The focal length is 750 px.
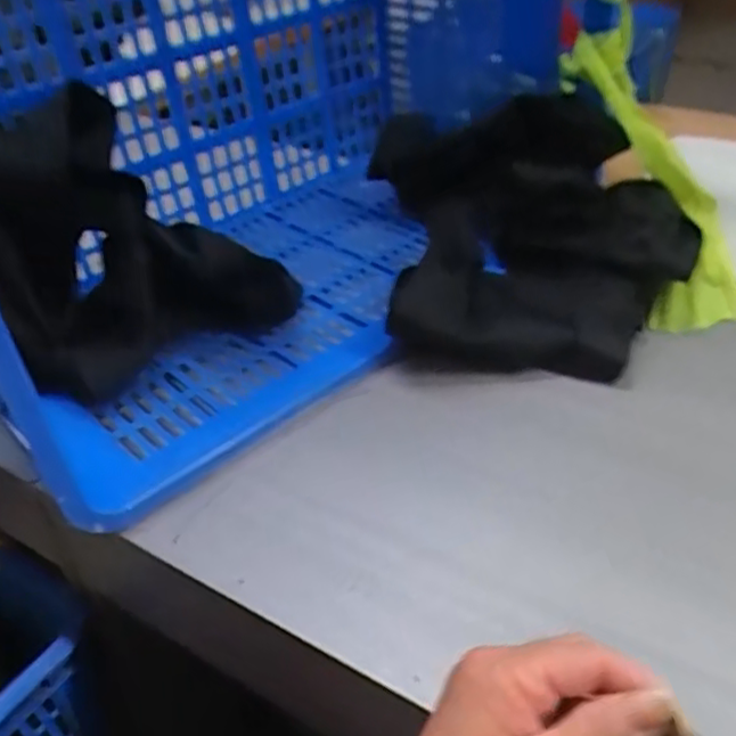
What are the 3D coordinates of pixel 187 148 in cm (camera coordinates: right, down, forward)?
(-19.1, -23.2, 78.7)

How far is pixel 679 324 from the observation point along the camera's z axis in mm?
664

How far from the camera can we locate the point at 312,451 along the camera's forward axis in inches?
22.65

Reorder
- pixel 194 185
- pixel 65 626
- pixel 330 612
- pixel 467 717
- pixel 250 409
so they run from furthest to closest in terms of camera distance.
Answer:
pixel 194 185
pixel 65 626
pixel 250 409
pixel 330 612
pixel 467 717

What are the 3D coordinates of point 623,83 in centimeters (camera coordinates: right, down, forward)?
(24.2, -26.9, 70.9)

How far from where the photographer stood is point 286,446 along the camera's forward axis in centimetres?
58.4

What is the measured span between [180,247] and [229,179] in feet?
0.754

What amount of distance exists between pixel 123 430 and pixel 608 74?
1.760ft

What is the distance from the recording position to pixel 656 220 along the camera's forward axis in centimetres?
64.6

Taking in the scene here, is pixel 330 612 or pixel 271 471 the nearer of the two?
pixel 330 612

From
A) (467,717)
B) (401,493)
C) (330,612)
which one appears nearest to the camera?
(467,717)

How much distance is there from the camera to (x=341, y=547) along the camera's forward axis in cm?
50.1

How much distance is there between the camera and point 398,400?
1.989 ft

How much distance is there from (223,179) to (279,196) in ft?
0.258

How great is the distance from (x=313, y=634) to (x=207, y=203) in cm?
50.8

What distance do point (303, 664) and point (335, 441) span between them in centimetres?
17.2

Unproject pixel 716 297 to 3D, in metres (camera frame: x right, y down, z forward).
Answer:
(0.312, -0.063, 0.672)

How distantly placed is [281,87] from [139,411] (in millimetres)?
426

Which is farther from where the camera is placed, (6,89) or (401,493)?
(6,89)

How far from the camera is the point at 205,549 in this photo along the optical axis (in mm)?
509

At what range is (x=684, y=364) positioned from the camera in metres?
0.607

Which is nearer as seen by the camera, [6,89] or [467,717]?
[467,717]

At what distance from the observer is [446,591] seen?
1.510 ft
